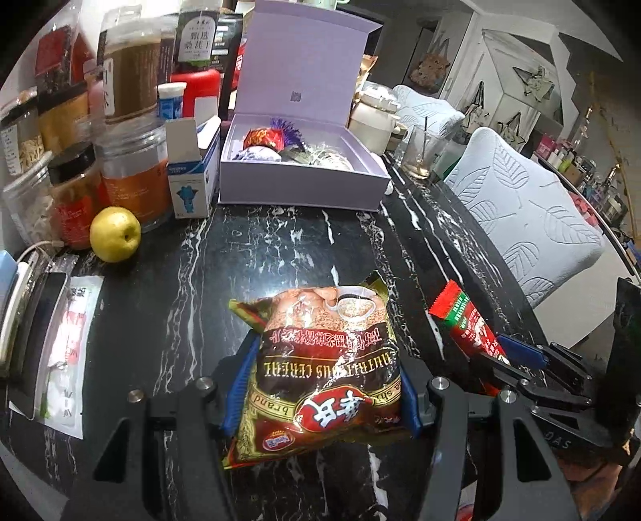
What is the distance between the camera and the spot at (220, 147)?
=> 14.6 inches
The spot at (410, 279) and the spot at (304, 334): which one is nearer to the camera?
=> The spot at (304, 334)
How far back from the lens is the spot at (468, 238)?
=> 14.9 inches
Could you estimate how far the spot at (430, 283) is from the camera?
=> 10.8 inches
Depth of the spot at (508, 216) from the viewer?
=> 16.7 inches
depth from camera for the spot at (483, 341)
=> 6.1 inches
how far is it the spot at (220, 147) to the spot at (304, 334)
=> 16.1 inches
